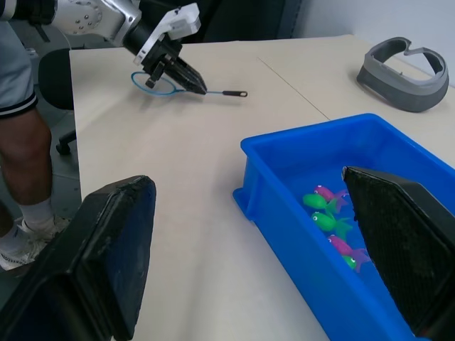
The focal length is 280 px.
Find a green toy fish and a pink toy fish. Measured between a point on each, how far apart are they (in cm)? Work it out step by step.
Green toy fish: at (325, 223), depth ~ 27.9 cm
Pink toy fish: at (342, 244), depth ~ 26.5 cm
Offset in the image plane ~ 2.1 cm
Depth offset = 27.9 - 26.5 = 1.4 cm
Total distance = sqrt(offset in the image plane**2 + depth offset**2) = sqrt(2.1**2 + 1.4**2) = 2.5 cm
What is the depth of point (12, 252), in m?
0.850
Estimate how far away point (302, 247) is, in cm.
22.5
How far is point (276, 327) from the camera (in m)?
0.222
